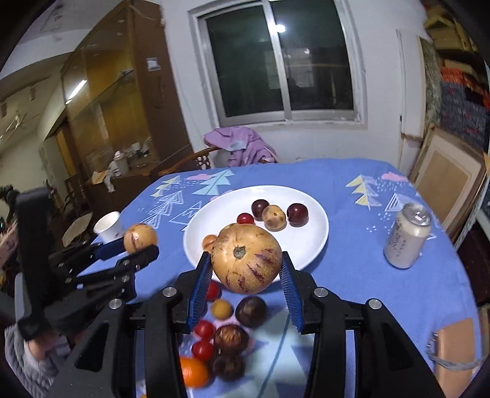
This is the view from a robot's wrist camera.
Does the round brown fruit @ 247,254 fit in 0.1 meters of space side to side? yep
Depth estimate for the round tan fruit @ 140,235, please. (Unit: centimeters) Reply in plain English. In this image, the depth of the round tan fruit @ 140,235 is roughly 18.0 centimeters.
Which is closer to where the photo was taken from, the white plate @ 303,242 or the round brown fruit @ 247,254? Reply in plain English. Between the white plate @ 303,242 and the round brown fruit @ 247,254, the one more in the foreground is the round brown fruit.
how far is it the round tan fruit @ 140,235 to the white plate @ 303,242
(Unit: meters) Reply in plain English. The 3D distance between the round tan fruit @ 140,235 and the white plate @ 303,242 comes to 0.247 meters.
